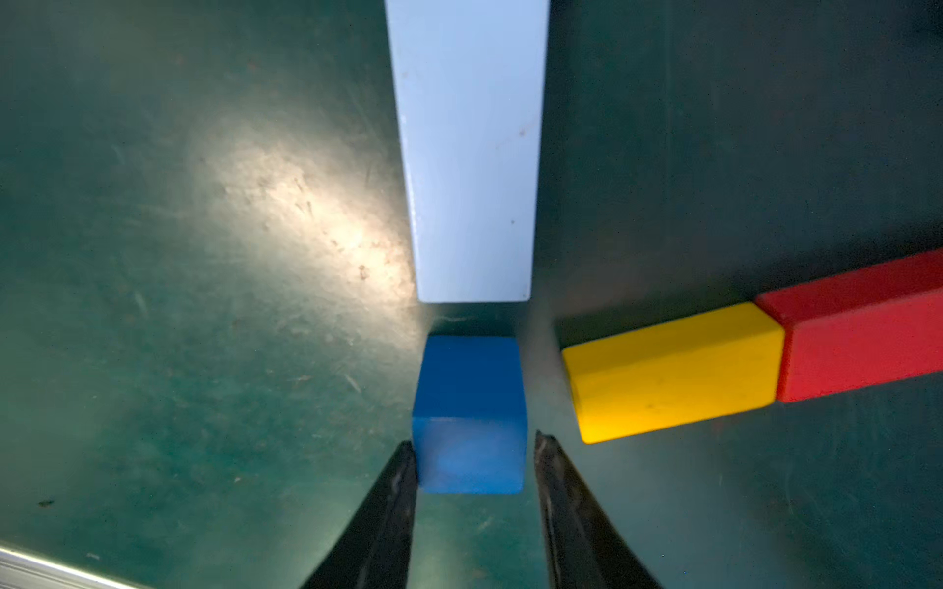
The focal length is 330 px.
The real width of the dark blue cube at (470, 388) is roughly 2.8 cm.
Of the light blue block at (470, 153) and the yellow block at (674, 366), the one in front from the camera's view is the light blue block.
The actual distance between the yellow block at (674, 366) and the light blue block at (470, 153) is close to 7.9 cm.
